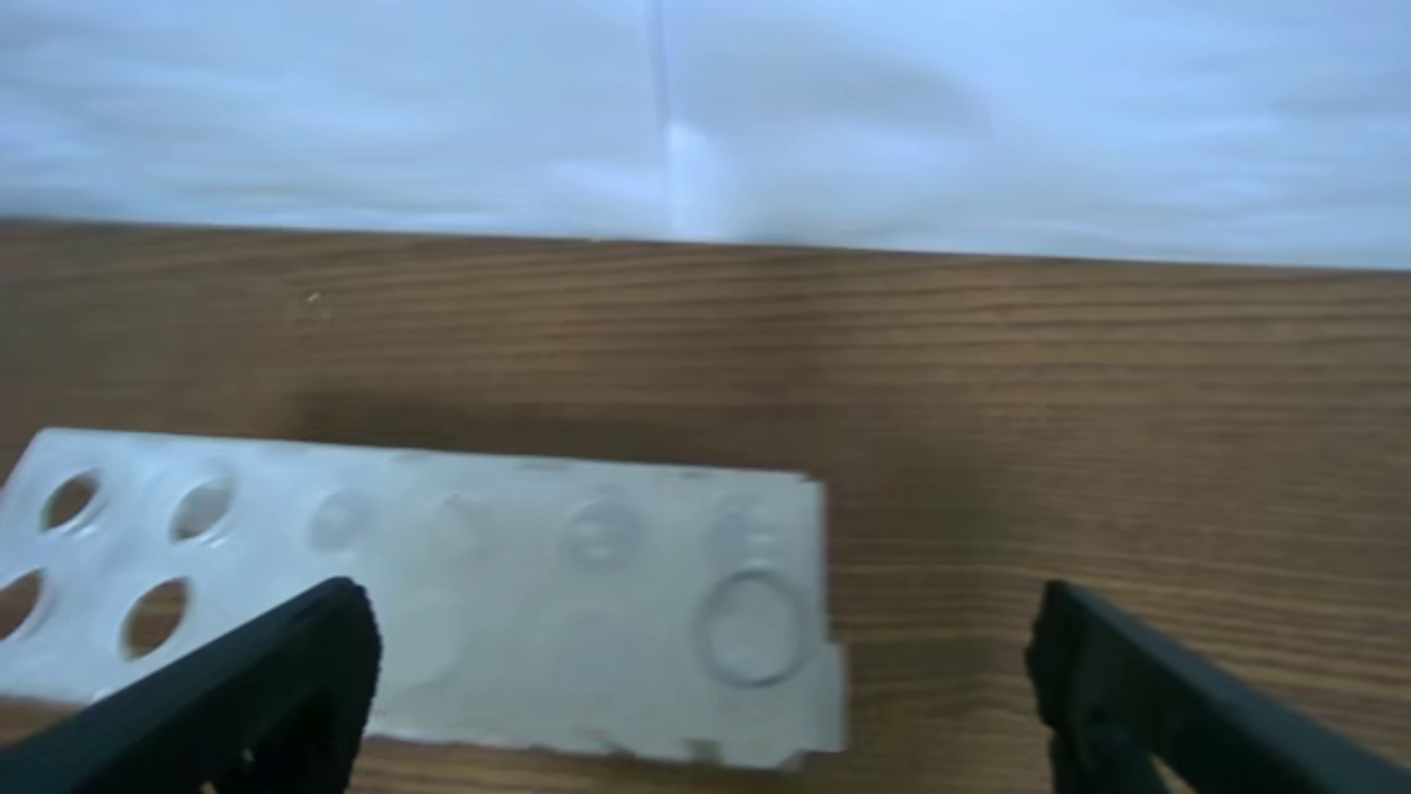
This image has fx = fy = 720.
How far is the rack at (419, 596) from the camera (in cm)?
14.5
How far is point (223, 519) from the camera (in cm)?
15.4
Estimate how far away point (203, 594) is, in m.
0.148
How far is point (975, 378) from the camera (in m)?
0.276
